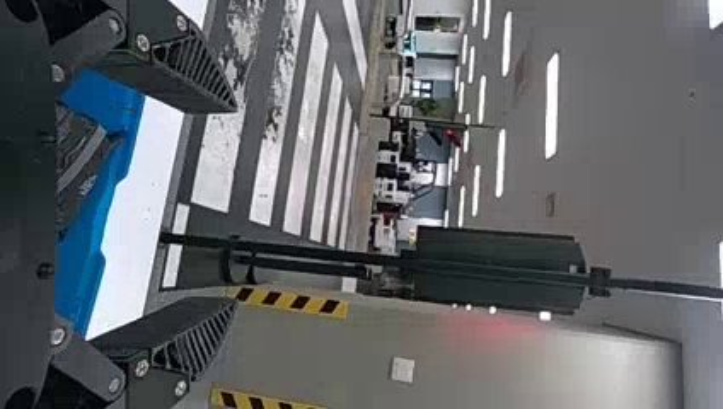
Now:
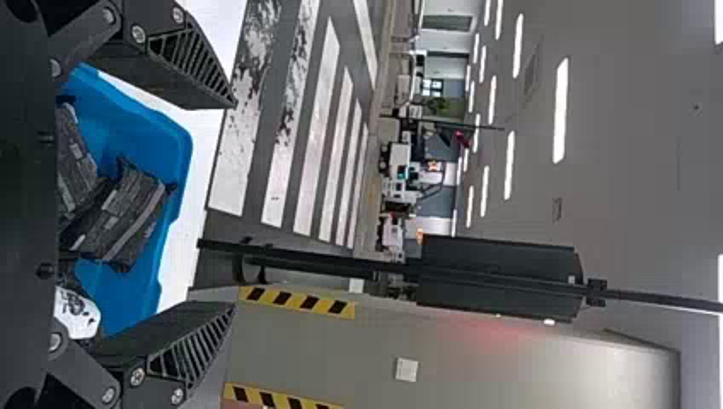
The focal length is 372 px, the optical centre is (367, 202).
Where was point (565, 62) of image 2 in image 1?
[555, 57]
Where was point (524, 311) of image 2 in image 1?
[524, 303]
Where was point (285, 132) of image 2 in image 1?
[273, 127]
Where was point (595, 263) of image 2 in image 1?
[595, 256]
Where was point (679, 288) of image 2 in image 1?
[679, 279]
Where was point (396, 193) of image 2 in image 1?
[387, 193]
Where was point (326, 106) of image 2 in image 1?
[315, 103]
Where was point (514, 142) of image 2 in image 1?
[505, 139]
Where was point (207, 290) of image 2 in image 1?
[192, 290]
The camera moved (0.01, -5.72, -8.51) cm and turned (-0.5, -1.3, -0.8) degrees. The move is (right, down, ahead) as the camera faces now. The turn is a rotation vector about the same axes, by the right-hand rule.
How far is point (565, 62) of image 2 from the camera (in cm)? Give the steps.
In image 1: (555, 57)
Lens distortion: small
Without the rotation = (555, 57) rotated by (0.5, 1.3, 0.8) degrees = (568, 54)
Parallax in y = 54 − 62 = -8 px, too small to triangulate
Depth by eye ≈ 454.0 cm
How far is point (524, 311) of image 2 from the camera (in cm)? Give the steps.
In image 1: (524, 303)
Lens distortion: small
Without the rotation = (524, 303) rotated by (0.5, 1.3, 0.8) degrees = (532, 303)
Parallax in x = 532 − 524 = 8 px, too small to triangulate
Depth by eye ≈ 167.7 cm
